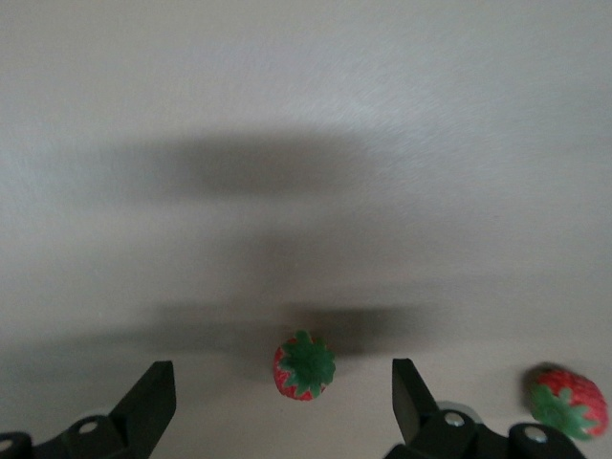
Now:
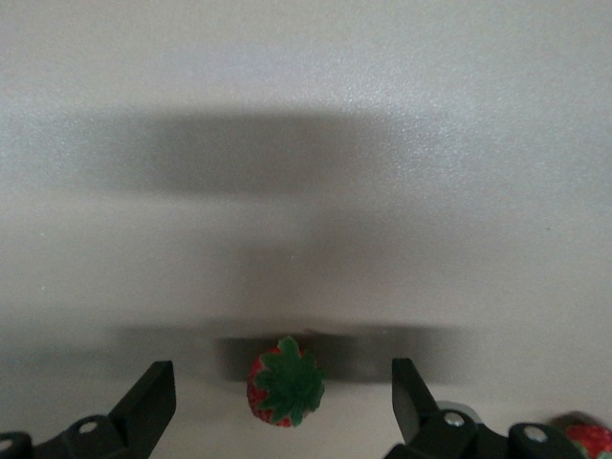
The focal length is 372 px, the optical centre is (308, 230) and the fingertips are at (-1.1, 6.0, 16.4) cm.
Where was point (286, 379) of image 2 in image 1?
[303, 360]
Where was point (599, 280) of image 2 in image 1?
[544, 252]
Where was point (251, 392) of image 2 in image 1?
[277, 374]
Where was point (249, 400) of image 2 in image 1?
[275, 380]
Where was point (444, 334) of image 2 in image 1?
[426, 311]
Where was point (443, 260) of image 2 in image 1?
[416, 252]
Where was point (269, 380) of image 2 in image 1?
[289, 363]
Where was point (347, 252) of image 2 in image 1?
[339, 248]
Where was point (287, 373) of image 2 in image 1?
[303, 357]
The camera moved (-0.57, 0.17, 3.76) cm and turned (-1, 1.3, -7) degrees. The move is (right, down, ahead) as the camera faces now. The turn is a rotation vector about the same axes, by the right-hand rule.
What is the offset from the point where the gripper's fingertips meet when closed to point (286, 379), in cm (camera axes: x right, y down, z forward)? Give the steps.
Same point in image 1: (303, 360)
Lens distortion: small
With the camera's turn undone = (303, 360) rotated by (1, -1.3, 7) degrees = (279, 351)
Disparity in y = 351 − 379 = -28 px
Pixels from centre = 351 − 230 = 121 px
Depth = (focal length × move down − pixels from centre × move ahead) ÷ disparity = (372 × 0.17 − 121 × 3.76) ÷ (-28) = (63.24 − 454.96) ÷ (-28) = -391.72 ÷ (-28) = 14.0 cm
Right of the camera = (x − centre x) × depth ÷ focal length = (286 − 308) × 14.0 ÷ 372 = -0.8 cm
Down from the camera = (y − centre y) × depth ÷ focal length = (379 − 230) × 14.0 ÷ 372 = 5.6 cm
Offset = (right, down, depth) − fingertips = (-0.8, 5.6, 14.0) − (-1.1, 6.0, 16.4) = (0.3, -0.4, -2.4) cm
Between the fingers? yes
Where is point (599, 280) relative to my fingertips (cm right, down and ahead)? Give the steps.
Same point in image 1: (544, 252)
Lens distortion: small
With the camera's turn undone = (544, 252) rotated by (1, -1.3, 7) degrees = (528, 273)
Disparity in x = 528 − 599 = -71 px
Pixels from centre = 528 − 308 = 220 px
Depth = (focal length × move right − pixels from centre × move ahead) ÷ disparity = (372 × (-0.57) − 220 × 3.76) ÷ (-71) = (-212.04 − 827.2) ÷ (-71) = -1039.24 ÷ (-71) = 14.6 cm
Right of the camera ≈ 11.6 cm
Down from the camera ≈ 2.0 cm
Offset = (right, down, depth) − fingertips = (11.6, 2.0, 14.6) − (-1.1, 6.0, 16.4) = (12.7, -4.0, -1.8) cm
Between the fingers? no
